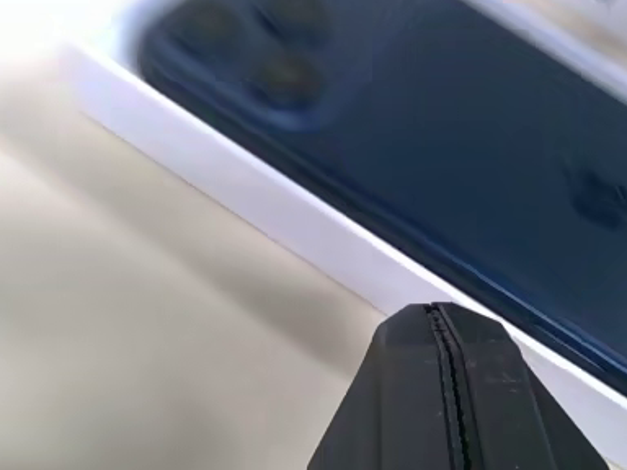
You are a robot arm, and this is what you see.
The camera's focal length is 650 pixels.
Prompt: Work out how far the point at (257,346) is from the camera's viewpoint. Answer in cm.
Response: roughly 13 cm

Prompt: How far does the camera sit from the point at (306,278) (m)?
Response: roughly 0.14 m

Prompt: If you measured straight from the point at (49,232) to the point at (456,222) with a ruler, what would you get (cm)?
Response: roughly 8 cm

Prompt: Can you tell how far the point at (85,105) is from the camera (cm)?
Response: roughly 14 cm

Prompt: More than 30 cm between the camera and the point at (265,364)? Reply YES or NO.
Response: NO

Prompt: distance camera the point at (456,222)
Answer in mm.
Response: roughly 124 mm

